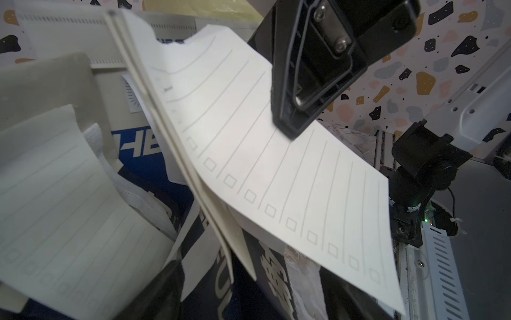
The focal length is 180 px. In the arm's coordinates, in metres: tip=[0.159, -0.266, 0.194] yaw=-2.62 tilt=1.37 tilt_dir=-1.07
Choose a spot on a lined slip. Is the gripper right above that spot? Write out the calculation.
Lined slip: at (300, 186)
Going straight down, the gripper lands at: (252, 268)
Gap right in the image ~ 0.020 m
Gap up in the image ~ 0.017 m
Image right, in the arm's axes = (cos(yaw), sin(yaw)) = (cos(-2.62), sin(-2.62)) = (-0.867, -0.498)
Image up, in the arm's axes = (-sin(yaw), cos(yaw)) = (0.498, -0.867)
Move = gap right * image right + gap up * image up = 0.020 * (-0.867, -0.498) + 0.017 * (0.498, -0.867) = (-0.009, -0.025) m
New position = tip + move = (0.159, -0.266) + (-0.009, -0.025) = (0.150, -0.291) m
Distance to move = sqrt((-0.009)**2 + (-0.025)**2) = 0.027 m
Lined up (within 0.02 m)? 0.027 >= 0.02, so no
